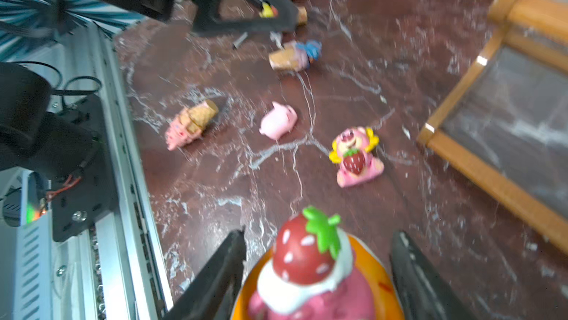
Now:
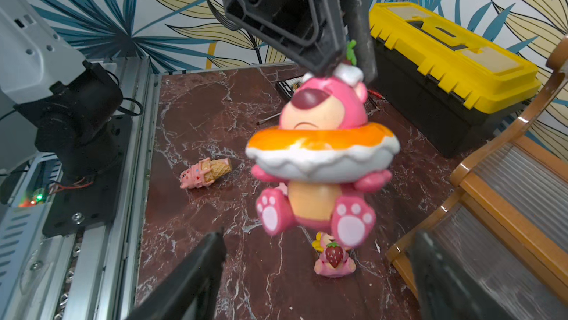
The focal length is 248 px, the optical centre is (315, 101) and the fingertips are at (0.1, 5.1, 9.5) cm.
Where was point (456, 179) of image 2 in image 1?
[500, 11]
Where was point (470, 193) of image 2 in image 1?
[520, 22]
